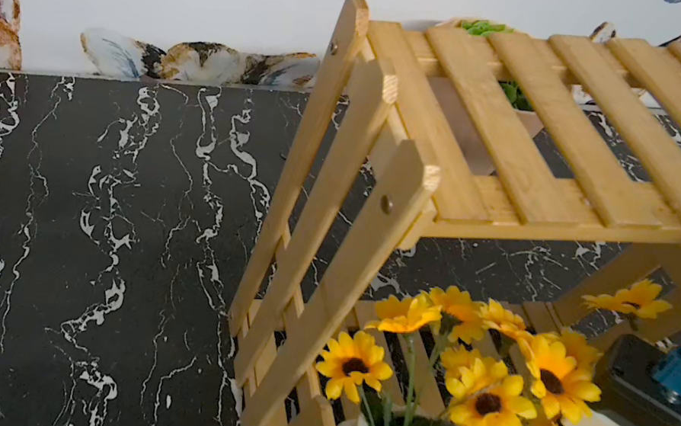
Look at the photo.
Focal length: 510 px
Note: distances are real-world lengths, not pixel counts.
The distance from pixel <387, 131> to pixel <116, 321> is 30.0 cm.
Pixel <52, 374> has a depth from the camera of 35.4 cm.
From pixel <25, 35> to pixel <90, 164> it is 17.3 cm.
